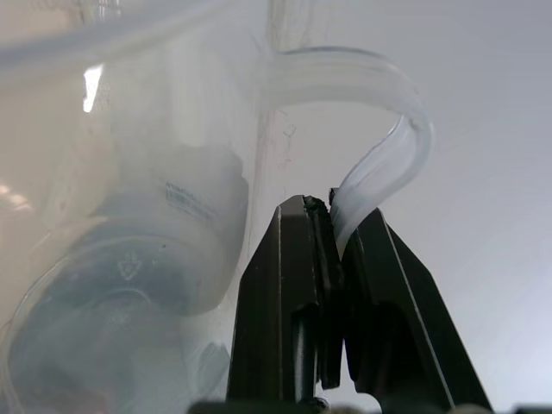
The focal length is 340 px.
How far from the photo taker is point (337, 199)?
77mm

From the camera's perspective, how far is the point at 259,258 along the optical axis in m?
0.067

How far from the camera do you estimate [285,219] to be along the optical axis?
7.2 centimetres

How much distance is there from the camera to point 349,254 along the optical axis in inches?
2.61

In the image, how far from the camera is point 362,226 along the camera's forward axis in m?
0.069

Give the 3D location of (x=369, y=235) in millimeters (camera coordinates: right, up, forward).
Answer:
(19, -6, 67)

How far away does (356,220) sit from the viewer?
0.071 m

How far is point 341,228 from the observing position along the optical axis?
0.071 metres

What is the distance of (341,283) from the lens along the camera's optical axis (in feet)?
0.206

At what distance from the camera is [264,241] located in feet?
0.229

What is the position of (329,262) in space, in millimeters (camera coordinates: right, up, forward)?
(10, -11, 66)

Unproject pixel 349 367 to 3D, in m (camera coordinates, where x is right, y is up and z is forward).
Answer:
(0.015, -0.033, 0.068)
